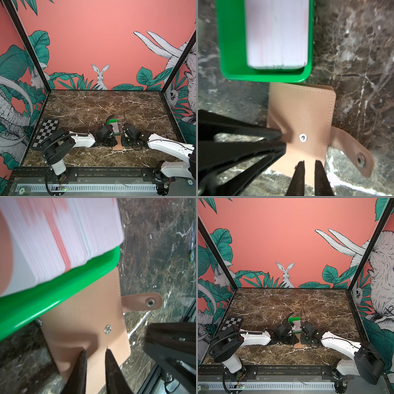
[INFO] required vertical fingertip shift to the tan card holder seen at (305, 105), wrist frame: Up by 29 millimetres.
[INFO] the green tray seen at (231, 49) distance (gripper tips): 127 millimetres.
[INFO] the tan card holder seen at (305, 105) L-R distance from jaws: Left by 4 millimetres.
